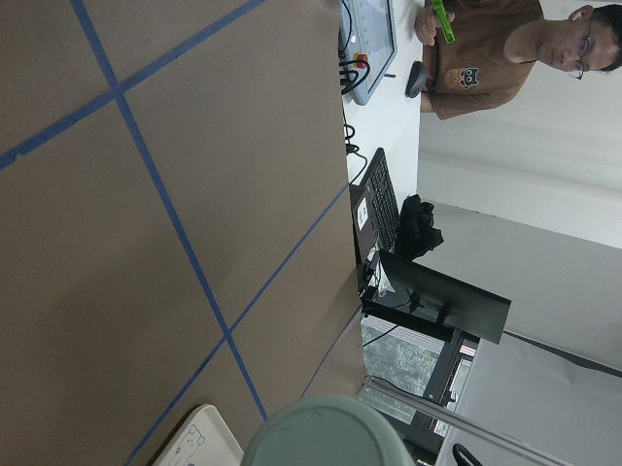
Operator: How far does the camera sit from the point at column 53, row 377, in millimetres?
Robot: The point at column 53, row 377 sits about 436 mm away.
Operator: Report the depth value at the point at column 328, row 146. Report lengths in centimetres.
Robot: Somewhere near 78.6 cm.
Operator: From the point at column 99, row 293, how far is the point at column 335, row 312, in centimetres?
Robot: I'd say 66.1 cm.
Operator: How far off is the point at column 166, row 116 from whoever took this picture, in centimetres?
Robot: I'd estimate 46.4 cm.
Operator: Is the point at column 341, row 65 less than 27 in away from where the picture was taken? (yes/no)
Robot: no
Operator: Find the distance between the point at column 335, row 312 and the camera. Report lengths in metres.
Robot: The depth is 1.046 m.
